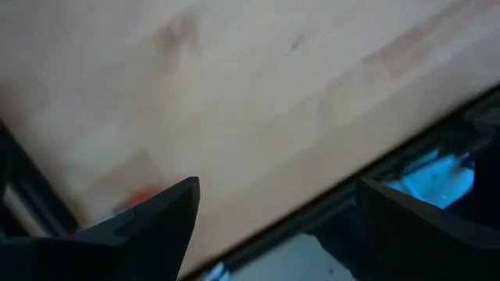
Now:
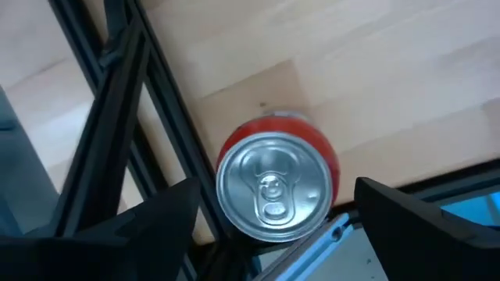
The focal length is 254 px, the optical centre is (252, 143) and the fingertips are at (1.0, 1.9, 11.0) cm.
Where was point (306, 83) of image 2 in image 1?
[159, 164]
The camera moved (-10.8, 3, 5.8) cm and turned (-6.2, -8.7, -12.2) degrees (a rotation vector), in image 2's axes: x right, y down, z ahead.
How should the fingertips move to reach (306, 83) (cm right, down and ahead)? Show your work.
In image 1: (159, 164)
Lens distortion: small
With the camera's turn undone = (159, 164) rotated by (6.2, 8.7, 12.2) degrees = (201, 121)
Shift in x = 201 - 306 = -105 px
Pixels from centre = 201 - 252 = -51 px
Depth = (focal length × move right - pixels from centre × move ahead) / shift = (254 × (-10.8) - (-51) × 5.8) / (-105) = (-2743.2 - (-295.8)) / (-105) = -2447.4 / (-105) = 23.3 cm
Right of the camera = (x - centre x) × depth / focal length = (306 - 252) × 23.3 / 254 = 5.0 cm
Down from the camera = (y - centre y) × depth / focal length = (83 - 143) × 23.3 / 254 = -5.5 cm
Offset = (right, down, depth) - fingertips = (5.0, -5.5, 23.3) - (1.0, 1.9, 11.0) = (4.0, -7.4, 12.3) cm
Is that point where the fingertips would close? no
